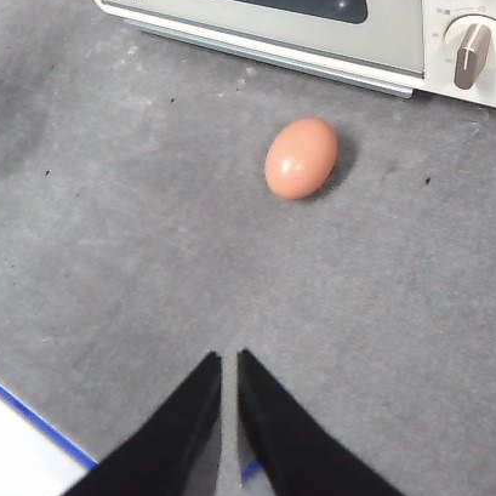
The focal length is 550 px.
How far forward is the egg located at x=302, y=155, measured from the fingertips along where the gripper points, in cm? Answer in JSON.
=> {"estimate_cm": 23.9}
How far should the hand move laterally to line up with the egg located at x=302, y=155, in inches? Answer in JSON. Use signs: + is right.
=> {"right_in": 1.9}
